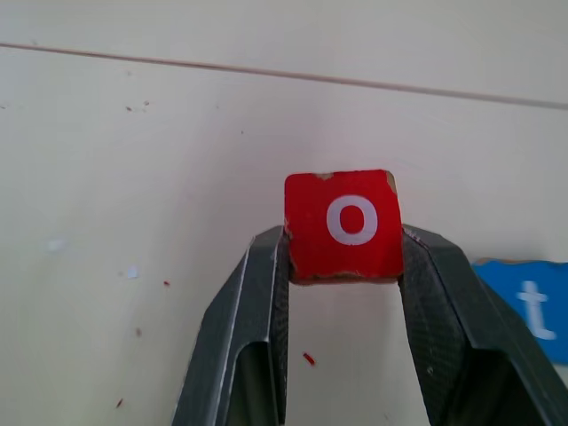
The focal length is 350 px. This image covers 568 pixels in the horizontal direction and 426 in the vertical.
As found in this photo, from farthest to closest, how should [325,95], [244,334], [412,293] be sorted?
[325,95] > [412,293] > [244,334]

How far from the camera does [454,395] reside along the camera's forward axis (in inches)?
2.42

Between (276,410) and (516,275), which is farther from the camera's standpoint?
(516,275)

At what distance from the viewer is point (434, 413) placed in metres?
0.068

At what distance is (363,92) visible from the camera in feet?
0.485

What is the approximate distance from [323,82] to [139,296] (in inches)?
4.48

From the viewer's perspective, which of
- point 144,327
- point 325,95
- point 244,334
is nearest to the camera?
point 244,334

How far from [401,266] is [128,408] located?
0.091m

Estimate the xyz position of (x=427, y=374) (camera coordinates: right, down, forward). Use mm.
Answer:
(30, 33, 71)

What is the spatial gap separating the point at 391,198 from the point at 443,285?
1.52 inches

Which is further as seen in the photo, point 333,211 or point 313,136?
point 313,136

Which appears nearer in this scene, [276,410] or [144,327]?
[276,410]

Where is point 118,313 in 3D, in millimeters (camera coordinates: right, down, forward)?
(-54, 34, 115)

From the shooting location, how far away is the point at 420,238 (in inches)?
3.32

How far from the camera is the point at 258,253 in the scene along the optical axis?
3.22 inches

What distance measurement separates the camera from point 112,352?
11.0 cm

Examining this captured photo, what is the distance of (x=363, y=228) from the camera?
0.096m

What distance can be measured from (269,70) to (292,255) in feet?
0.317

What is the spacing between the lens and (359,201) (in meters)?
0.100

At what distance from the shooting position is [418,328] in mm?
78

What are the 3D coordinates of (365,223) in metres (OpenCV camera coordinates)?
(0.024, 0.003, 0.097)

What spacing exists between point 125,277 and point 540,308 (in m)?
0.133
